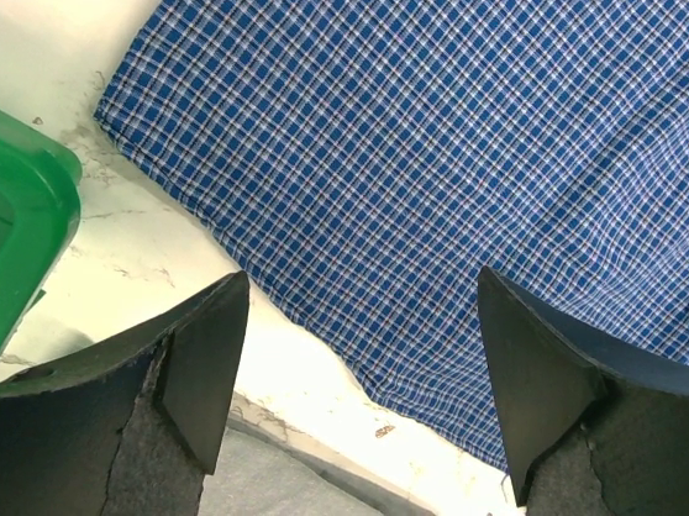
Operator: Looking down from my wrist, is the blue cloth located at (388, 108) off to my left?
Robot: no
Operator: From the fingertips, how far forward (along the gripper axis) is the blue cloth? Roughly is fine. Say it as you would aloud.
Robot: seventy-two millimetres
